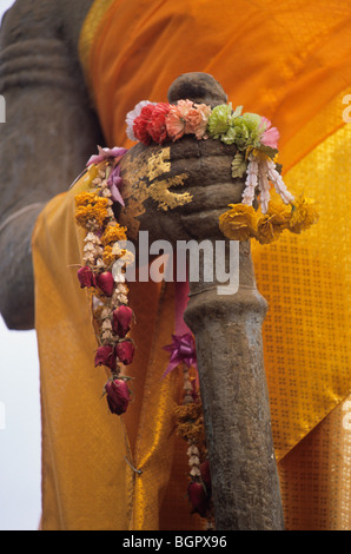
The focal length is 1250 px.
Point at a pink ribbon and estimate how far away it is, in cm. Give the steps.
Location: (181, 334)
Edge pixels: (176, 367), (181, 283)
Span in the image = √((181 − 176)² + (367 − 283)²) = 84 px
Physical span ≈ 12.9 cm
Depth = focal length × physical span / span in the image = 1250 × 12.9 / 84 = 192.0 cm
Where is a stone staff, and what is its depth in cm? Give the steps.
Location: (216, 314)
Edge pixels: (173, 84), (258, 526)
Span in the image = √((258 − 173)² + (526 − 84)²) = 450 px
Physical span ≈ 58.2 cm
Depth = focal length × physical span / span in the image = 1250 × 58.2 / 450 = 161.7 cm
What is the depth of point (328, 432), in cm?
185.0
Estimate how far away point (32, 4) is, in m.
2.472
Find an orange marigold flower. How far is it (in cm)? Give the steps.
Location: (272, 223)
Edge pixels: (260, 243), (284, 204)
Span in the image = √((284 − 260)² + (243 − 204)²) = 46 px
Physical span ≈ 6.0 cm
Depth = focal length × physical span / span in the image = 1250 × 6.0 / 46 = 163.0 cm
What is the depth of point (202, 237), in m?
1.670
